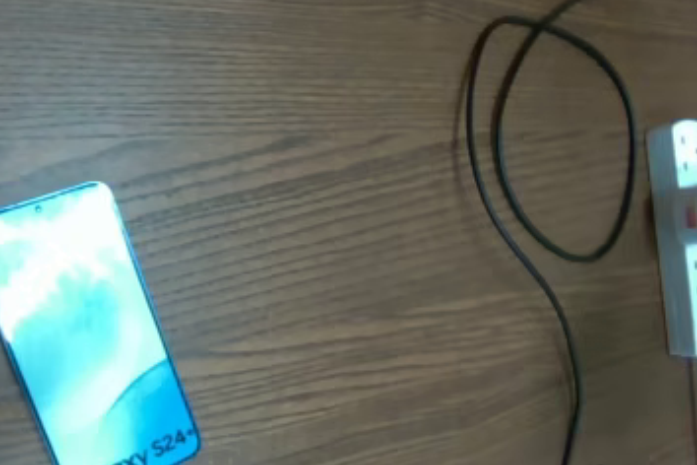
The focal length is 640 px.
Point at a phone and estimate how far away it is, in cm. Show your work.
Pixel: (50, 255)
Opposite edges: (15, 369), (156, 318)
Size in pixels = √((156 − 15)² + (369 − 318)²) = 150 px
Actual size ≈ 7.4 cm
Depth = focal length × actual size / size in pixels = 640 × 7.4 / 150 = 31.6 cm
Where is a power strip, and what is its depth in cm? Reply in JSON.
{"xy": [680, 154], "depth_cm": 54.2}
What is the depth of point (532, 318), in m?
0.492
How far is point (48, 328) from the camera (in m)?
0.319
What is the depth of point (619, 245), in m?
0.544
